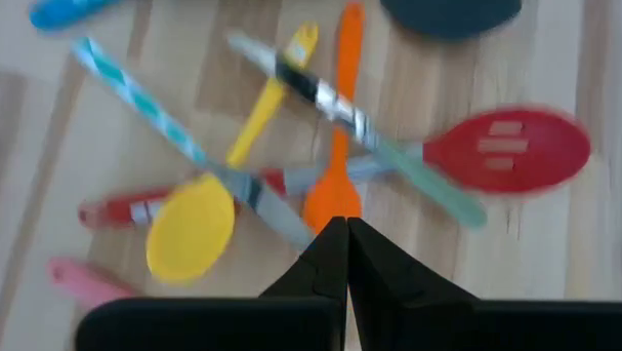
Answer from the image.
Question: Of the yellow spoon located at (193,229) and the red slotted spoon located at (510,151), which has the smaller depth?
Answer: The yellow spoon

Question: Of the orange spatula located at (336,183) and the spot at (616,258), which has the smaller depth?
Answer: The orange spatula located at (336,183)

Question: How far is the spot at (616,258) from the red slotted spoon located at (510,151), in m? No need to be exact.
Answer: 0.14 m

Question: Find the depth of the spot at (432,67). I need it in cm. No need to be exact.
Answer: 27 cm

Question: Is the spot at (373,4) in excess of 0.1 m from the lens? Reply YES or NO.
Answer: YES

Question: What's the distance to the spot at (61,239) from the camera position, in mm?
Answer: 216 mm

